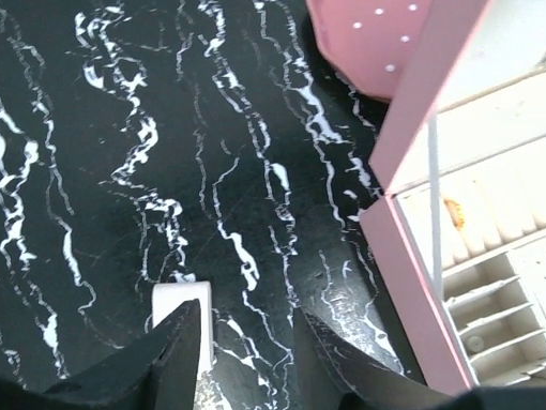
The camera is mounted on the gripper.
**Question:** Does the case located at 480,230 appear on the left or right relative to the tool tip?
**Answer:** right

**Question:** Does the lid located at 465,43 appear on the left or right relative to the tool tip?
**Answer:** right

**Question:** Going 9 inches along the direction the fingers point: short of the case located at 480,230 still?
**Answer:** no

